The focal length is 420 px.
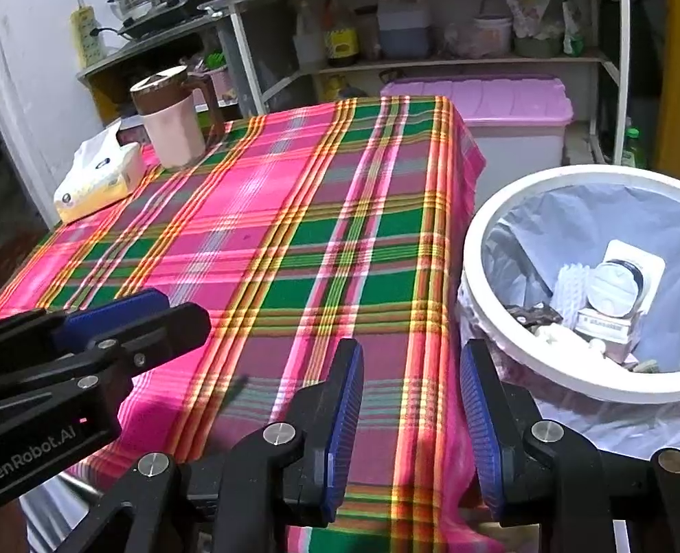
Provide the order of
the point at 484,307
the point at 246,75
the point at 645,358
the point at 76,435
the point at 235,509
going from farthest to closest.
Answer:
the point at 246,75
the point at 645,358
the point at 484,307
the point at 76,435
the point at 235,509

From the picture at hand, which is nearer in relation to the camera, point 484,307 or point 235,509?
point 235,509

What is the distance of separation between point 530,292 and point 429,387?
207 millimetres

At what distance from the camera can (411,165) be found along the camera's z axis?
416 mm

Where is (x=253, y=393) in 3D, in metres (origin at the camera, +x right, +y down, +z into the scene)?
(-0.055, 0.072, 0.254)

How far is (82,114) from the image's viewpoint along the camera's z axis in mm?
1307

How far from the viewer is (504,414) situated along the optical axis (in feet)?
0.28

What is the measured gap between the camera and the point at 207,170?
1.782ft

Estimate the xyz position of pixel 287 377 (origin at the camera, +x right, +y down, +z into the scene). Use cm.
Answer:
(-3.4, 6.3, 25.7)

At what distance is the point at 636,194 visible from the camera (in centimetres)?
31.4

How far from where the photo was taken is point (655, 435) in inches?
7.77

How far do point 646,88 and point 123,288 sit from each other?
129.4cm

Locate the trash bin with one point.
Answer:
[621,391]

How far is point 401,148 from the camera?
0.45 meters

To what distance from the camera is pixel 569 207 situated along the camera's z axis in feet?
1.14

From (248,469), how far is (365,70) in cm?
146.8

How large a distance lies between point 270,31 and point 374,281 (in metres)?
1.20

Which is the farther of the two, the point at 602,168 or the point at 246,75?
the point at 246,75
